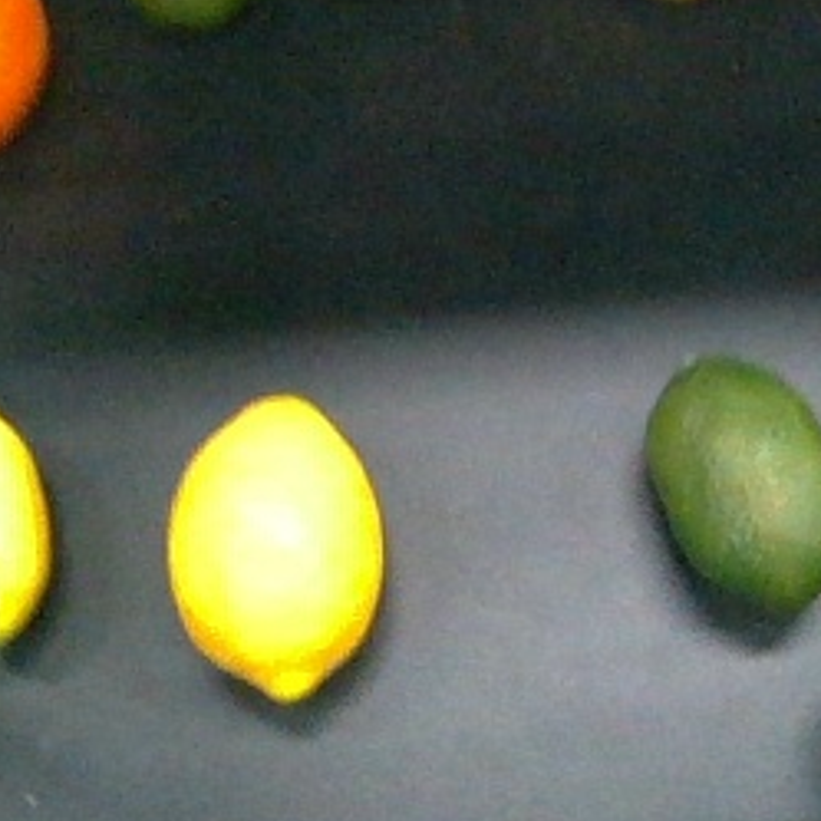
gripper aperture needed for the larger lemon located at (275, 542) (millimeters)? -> My estimate is 75 mm.
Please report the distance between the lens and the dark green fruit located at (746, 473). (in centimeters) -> The depth is 39.4 cm.
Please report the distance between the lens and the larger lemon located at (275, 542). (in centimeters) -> 38.7 cm or so.
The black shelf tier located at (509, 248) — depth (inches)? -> Close to 19.2 in.
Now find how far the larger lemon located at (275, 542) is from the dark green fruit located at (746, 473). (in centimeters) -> Best guess: 14.2 cm.
